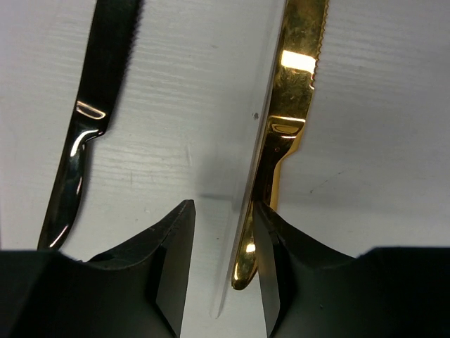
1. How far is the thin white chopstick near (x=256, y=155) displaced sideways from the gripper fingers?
Right: 0.018 m
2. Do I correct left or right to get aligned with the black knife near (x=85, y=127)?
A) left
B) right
A)
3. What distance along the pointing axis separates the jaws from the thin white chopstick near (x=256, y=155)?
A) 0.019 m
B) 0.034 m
A)
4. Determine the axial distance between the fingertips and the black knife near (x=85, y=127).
0.028 m
